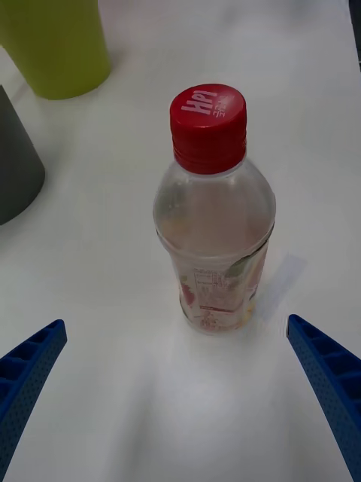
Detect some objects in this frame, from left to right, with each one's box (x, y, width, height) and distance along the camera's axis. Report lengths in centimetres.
- green cup: [0, 0, 111, 99], 45.2 cm
- dark gray cup: [0, 86, 45, 138], 36.5 cm
- plastic bottle with red cap: [153, 84, 122, 249], 13.8 cm

